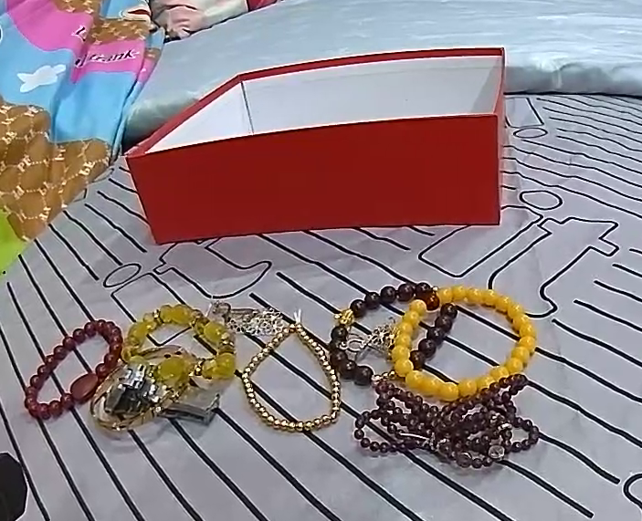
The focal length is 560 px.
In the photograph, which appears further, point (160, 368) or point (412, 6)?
point (412, 6)

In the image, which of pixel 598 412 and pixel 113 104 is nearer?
pixel 598 412

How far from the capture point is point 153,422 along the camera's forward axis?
9.51 inches

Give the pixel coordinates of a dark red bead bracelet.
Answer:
(69,372)

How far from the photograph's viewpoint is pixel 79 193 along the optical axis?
1.726 ft

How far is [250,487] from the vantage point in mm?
199

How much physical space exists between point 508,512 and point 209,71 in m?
0.623

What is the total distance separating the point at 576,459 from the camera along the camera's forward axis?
0.173 metres

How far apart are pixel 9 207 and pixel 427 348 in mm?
479

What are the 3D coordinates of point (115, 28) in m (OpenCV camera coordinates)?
(-0.346, -0.383, 0.824)

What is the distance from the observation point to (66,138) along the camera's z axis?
600 millimetres

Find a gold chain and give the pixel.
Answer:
[289, 386]

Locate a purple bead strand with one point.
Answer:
(447,421)

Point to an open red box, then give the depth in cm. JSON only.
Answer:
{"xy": [324, 176], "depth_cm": 31.8}

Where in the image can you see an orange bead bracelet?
[464, 340]

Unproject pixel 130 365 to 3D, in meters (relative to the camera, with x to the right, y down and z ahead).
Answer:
(-0.088, 0.043, 0.245)

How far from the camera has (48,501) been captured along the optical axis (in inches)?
8.48

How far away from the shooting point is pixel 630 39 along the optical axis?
567 millimetres

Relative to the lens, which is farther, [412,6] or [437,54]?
[412,6]

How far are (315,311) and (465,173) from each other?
107mm

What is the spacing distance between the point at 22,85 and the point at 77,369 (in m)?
0.480

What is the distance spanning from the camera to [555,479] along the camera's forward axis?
169 mm
